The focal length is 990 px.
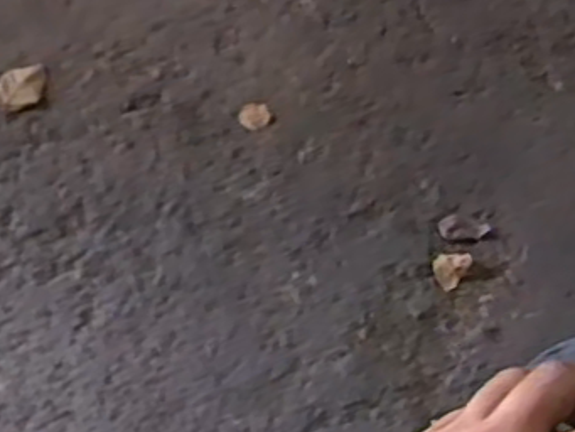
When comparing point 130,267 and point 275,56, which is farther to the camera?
point 275,56

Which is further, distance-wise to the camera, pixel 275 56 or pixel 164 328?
pixel 275 56

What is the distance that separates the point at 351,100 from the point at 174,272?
29.6 centimetres

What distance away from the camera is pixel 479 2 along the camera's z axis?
1.313 meters

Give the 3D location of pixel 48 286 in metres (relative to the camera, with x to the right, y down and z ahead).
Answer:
(-0.255, 0.078, 1.138)

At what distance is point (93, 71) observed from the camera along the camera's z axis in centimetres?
129.7

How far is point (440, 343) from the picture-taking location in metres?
1.040

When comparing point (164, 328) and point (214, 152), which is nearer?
point (164, 328)

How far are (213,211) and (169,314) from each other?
13.0cm

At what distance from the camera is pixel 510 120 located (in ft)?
3.939

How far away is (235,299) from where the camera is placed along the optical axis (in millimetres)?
1097

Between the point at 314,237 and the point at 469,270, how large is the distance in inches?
7.08

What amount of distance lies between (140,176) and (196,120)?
0.094 m

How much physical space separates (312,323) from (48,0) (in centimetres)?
57.4

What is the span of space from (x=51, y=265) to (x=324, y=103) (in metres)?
0.363

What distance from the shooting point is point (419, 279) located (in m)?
1.078

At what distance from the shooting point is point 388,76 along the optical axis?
1226mm

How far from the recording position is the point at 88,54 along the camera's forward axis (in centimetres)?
131.0

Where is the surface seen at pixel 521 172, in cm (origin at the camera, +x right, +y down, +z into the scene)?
(27.8, -5.3, 115.7)

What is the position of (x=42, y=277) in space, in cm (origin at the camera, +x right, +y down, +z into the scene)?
(-26.1, 7.0, 114.5)

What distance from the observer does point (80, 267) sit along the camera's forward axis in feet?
3.765
